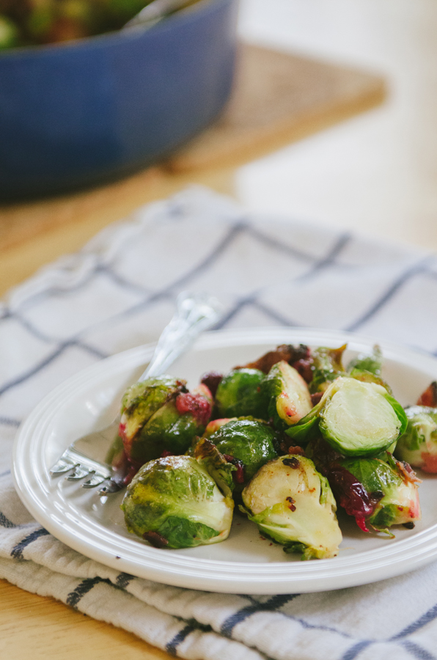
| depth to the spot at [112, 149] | 65.5 centimeters |
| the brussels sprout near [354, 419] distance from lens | 37.9 centimeters |
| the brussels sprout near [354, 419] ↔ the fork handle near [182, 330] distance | 12.9 centimeters |
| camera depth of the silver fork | 46.5 centimeters |
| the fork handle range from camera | 48.6 centimeters |
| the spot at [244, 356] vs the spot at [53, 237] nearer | the spot at [244, 356] |
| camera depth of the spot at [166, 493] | 36.9 centimeters |
